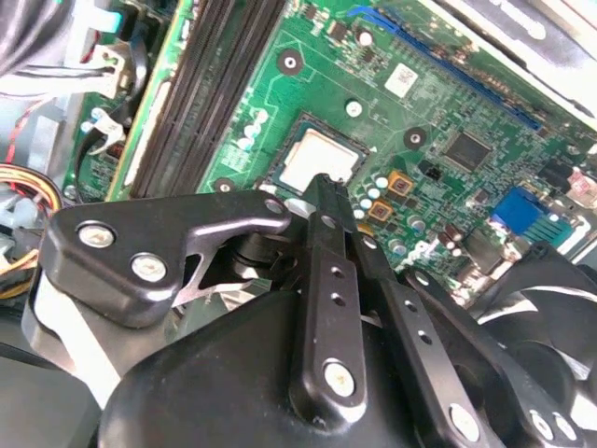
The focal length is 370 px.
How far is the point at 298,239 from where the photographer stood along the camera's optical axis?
0.375ft

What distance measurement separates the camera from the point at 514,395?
0.084m

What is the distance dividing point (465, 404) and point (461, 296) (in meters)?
0.187

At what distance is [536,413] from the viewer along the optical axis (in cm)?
8.2

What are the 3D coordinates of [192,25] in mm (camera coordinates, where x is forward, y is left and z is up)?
(153, 44, 82)

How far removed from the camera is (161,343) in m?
0.071

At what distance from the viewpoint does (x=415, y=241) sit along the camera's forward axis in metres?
0.225

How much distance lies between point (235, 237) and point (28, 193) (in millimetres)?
146

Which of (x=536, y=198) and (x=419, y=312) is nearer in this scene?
(x=419, y=312)

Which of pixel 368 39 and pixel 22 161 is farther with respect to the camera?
pixel 22 161

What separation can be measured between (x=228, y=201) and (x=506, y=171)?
6.66 inches

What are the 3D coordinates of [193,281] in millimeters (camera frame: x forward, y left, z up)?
(97, 27, -16)

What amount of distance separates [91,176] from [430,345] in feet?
0.635

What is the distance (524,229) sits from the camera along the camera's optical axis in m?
0.190

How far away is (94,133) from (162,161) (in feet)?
0.111

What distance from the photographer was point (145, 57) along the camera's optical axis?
0.142 m

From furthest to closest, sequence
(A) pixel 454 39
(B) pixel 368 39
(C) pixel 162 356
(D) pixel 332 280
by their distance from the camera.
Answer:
1. (B) pixel 368 39
2. (A) pixel 454 39
3. (D) pixel 332 280
4. (C) pixel 162 356

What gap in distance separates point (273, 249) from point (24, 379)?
0.215 metres

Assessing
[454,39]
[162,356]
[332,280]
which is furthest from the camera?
[454,39]

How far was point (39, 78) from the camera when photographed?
0.135 meters

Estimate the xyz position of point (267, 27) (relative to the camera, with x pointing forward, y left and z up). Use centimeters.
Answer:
(16.1, 1.3, 8.5)

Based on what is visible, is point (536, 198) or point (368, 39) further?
point (536, 198)

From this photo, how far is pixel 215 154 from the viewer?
0.194m
